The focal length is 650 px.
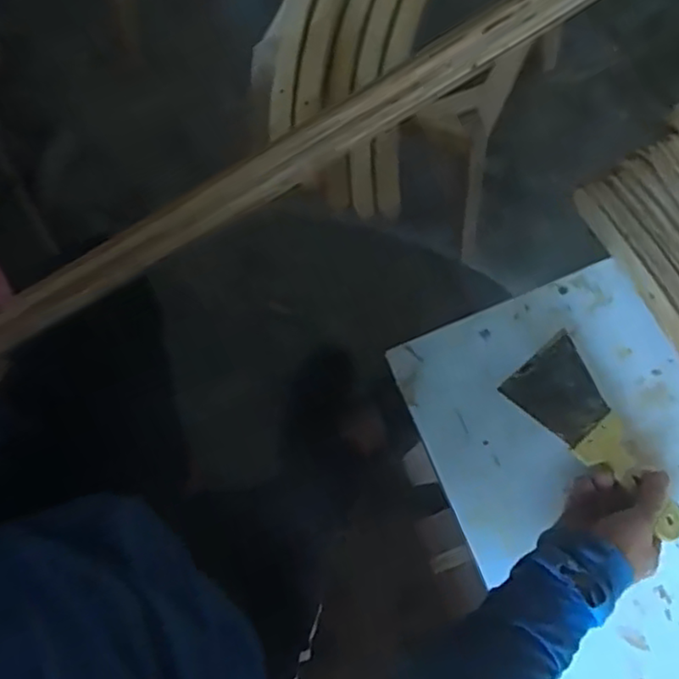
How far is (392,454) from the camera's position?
1.217 meters

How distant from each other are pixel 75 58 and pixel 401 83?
5.425 ft

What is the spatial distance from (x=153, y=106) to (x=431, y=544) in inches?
55.53

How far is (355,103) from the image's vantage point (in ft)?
1.194

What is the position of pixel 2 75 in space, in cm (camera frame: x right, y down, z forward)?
(-83.1, -65.3, 163.0)

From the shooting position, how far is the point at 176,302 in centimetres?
148.1

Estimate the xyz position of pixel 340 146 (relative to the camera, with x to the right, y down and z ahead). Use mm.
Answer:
(1, -110, 371)

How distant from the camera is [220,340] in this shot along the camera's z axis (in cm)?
151.1

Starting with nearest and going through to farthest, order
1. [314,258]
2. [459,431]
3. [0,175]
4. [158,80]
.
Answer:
1. [459,431]
2. [0,175]
3. [314,258]
4. [158,80]

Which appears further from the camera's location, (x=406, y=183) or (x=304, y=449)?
(x=406, y=183)

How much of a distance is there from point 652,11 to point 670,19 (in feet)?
0.210

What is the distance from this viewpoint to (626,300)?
0.650 meters

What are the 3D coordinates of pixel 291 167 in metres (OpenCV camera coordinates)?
(-0.028, -0.098, 0.372)

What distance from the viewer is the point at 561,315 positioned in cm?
65.5

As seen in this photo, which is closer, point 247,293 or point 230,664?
point 230,664

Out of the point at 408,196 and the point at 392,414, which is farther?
the point at 408,196

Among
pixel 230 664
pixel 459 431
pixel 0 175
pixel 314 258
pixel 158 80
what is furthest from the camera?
pixel 158 80

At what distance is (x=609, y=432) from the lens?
583 millimetres

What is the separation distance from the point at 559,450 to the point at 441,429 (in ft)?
0.367

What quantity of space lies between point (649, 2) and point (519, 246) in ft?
3.002

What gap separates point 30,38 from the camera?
5.404 feet

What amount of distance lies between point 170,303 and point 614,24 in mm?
1466

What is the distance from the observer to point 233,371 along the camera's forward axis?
1514 millimetres
